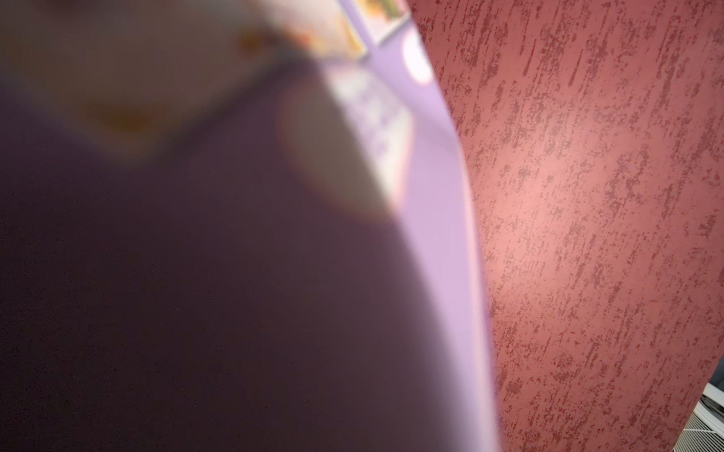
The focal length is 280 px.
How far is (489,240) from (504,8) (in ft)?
1.375

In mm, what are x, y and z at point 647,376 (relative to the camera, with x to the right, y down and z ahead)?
(624, 308, 610)

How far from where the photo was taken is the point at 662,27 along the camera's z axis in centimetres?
51.0

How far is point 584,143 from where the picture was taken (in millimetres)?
555

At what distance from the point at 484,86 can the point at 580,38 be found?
0.600ft

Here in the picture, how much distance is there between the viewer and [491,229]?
1.980 feet

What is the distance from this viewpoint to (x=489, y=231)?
1.983 feet

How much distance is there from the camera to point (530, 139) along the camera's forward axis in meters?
0.567

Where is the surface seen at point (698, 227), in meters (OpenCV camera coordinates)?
(0.661, 0.004, 0.552)

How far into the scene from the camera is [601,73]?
53.3 centimetres

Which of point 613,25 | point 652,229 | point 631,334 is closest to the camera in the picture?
point 613,25

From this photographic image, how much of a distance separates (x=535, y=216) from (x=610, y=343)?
0.315 m

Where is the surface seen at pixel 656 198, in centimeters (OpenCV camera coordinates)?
(58.0, -5.1, 55.3)

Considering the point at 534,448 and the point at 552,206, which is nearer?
the point at 552,206

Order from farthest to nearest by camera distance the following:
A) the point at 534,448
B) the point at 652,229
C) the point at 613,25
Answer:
1. the point at 534,448
2. the point at 652,229
3. the point at 613,25

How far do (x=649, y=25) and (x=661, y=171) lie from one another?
0.820 feet

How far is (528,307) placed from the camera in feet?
2.029

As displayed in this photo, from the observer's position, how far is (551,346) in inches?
24.66

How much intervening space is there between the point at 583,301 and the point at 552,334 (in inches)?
3.65

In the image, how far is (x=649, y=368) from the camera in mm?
606

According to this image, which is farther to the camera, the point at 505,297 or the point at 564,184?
the point at 505,297

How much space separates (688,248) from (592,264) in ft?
0.578

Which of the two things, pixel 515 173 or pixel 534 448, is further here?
pixel 534 448
